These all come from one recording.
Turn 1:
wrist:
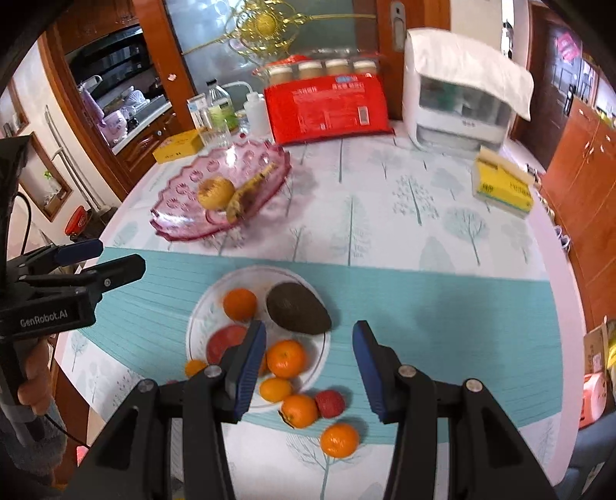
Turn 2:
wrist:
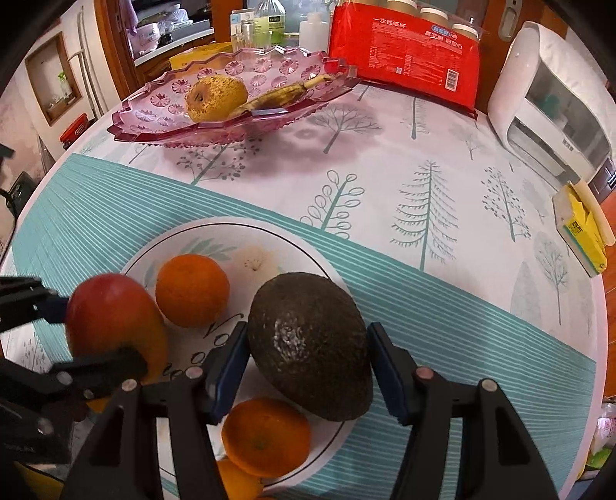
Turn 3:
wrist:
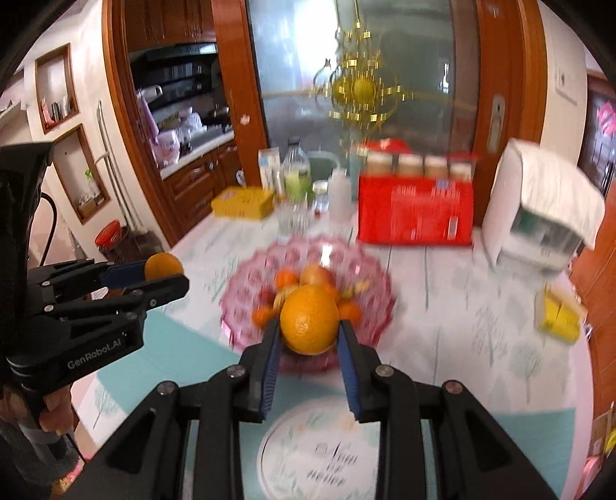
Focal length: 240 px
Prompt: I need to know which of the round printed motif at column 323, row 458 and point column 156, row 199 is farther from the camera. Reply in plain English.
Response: Point column 156, row 199.

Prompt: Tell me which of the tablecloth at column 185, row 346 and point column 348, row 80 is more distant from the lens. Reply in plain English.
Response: point column 348, row 80

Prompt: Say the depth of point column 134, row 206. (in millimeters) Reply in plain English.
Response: Approximately 1214 mm.

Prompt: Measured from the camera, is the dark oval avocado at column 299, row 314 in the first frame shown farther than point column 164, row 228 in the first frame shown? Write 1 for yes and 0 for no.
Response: 0

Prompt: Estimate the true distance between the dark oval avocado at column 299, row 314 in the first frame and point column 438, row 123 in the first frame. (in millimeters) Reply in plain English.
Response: Around 468 mm, point to point.

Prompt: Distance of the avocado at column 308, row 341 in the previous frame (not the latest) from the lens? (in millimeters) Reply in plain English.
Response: About 91 mm.

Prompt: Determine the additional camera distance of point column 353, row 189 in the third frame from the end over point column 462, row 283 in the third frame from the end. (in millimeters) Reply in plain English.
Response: Around 124 mm deeper.

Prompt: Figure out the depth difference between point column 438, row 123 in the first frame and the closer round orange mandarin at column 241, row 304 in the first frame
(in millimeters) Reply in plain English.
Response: Approximately 94 mm.

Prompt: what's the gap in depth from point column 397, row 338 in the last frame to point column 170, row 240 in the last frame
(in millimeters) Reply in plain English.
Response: My estimate is 953 mm.

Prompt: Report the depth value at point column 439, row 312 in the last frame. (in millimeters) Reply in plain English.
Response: 385 mm, roughly.

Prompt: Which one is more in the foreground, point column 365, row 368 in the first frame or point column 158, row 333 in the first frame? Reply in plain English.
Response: Point column 365, row 368 in the first frame is closest.

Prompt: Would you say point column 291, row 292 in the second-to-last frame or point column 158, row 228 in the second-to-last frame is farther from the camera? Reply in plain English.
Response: Point column 158, row 228 in the second-to-last frame is farther.

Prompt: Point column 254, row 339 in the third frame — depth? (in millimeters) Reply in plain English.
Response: Looks like 335 mm.

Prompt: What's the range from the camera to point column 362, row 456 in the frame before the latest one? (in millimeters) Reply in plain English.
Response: 106 mm or so.

